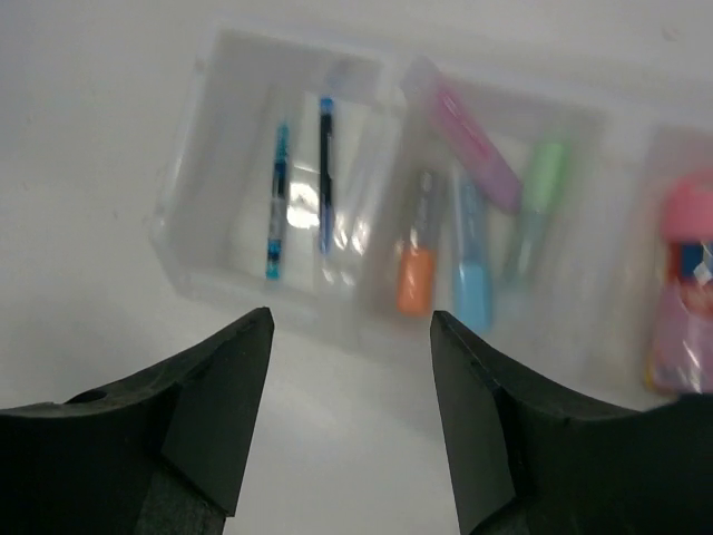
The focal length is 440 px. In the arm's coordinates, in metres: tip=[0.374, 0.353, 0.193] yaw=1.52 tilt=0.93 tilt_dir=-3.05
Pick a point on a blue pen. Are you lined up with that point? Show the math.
Blue pen: pixel (279, 203)
Where the gripper would land, going straight down: (400, 304)
Offset right in the picture ≈ -0.090 m
Offset up in the picture ≈ 0.071 m
Picture right, in the arm's axes = (cos(yaw), sin(yaw)) = (cos(1.52), sin(1.52)) = (0.051, 0.999)
Picture up, in the arm's axes = (-sin(yaw), cos(yaw)) = (-0.999, 0.051)
Move = offset right · picture right + offset up · picture up = -0.090 · (0.051, 0.999) + 0.071 · (-0.999, 0.051) = (-0.076, -0.086) m
Target = tip + move = (0.374, 0.353) + (-0.076, -0.086) = (0.298, 0.267) m
Distance to move = √((-0.076)² + (-0.086)²) = 0.115 m
Lined up (within 0.02 m)? 0.115 ≥ 0.02, so no
